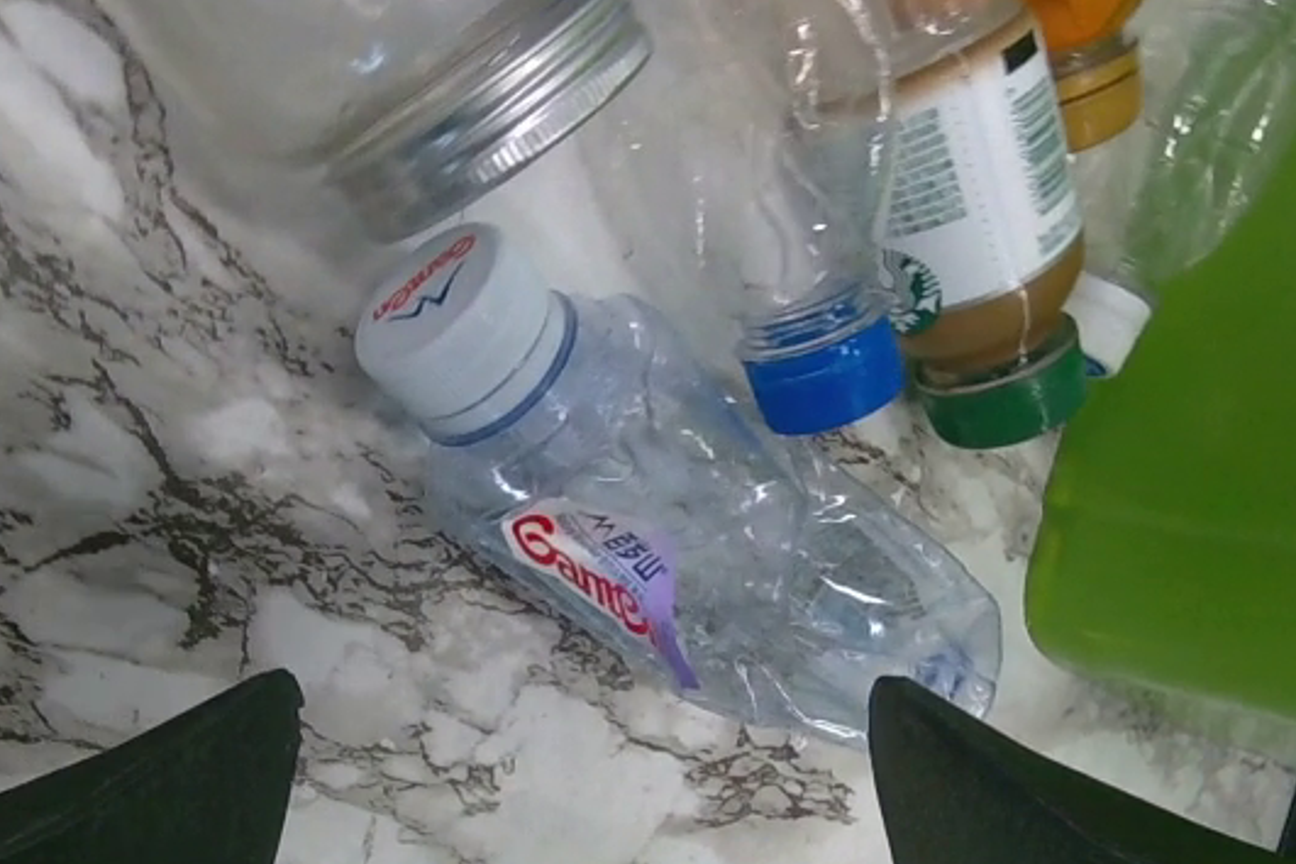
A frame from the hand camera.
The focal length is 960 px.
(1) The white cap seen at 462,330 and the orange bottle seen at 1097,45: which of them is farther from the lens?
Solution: The orange bottle is farther.
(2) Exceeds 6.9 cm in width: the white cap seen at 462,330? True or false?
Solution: false
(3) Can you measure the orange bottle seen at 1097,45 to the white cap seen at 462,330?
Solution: The distance is about 18.1 cm.
